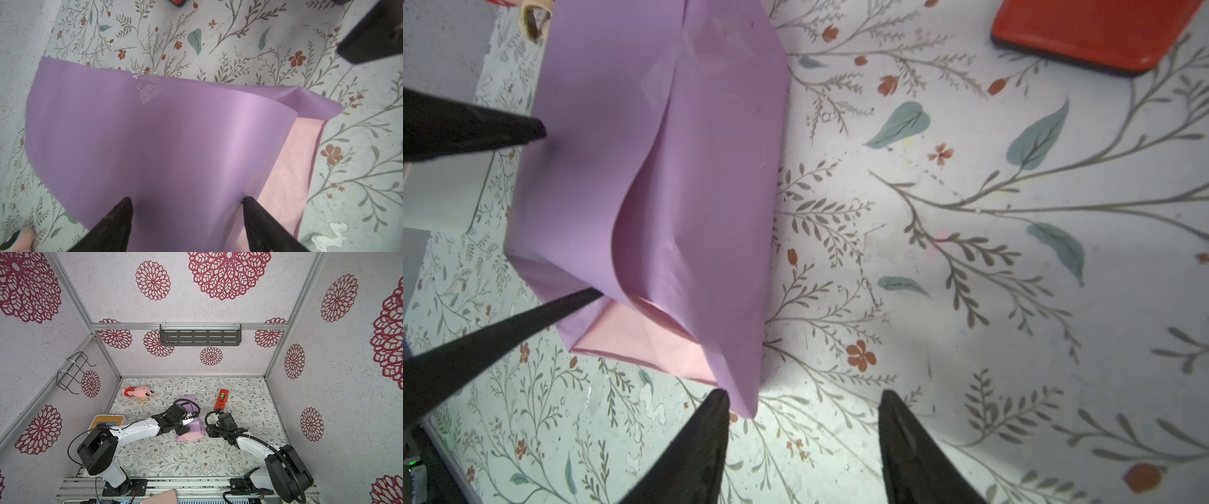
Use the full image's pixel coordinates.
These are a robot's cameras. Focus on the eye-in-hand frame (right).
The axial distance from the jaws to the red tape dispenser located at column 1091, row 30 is 68 mm.
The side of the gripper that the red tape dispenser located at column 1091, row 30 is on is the right.
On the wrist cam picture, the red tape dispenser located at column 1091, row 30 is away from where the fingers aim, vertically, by 108 mm up.
